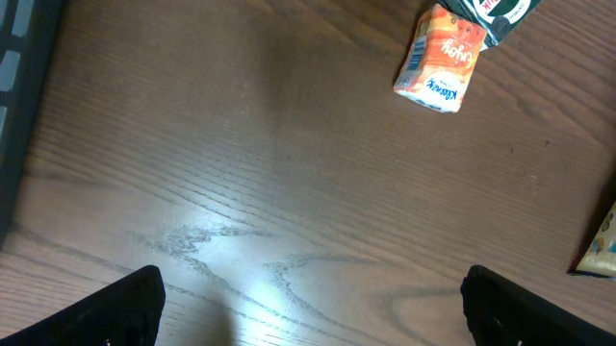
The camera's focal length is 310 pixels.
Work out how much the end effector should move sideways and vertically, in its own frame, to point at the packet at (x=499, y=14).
To line the gripper up with the packet at (x=499, y=14) in its own frame, it should move 15.6 centimetres to the right and 7.8 centimetres up.
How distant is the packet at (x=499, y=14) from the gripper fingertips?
Roughly 27.7 centimetres.
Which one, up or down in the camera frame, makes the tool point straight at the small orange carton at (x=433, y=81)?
Up in the wrist-cam view.
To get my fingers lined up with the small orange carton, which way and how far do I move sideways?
Roughly 10.0 centimetres to the right for the small orange carton.
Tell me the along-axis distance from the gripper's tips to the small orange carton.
About 18.8 centimetres along the axis.
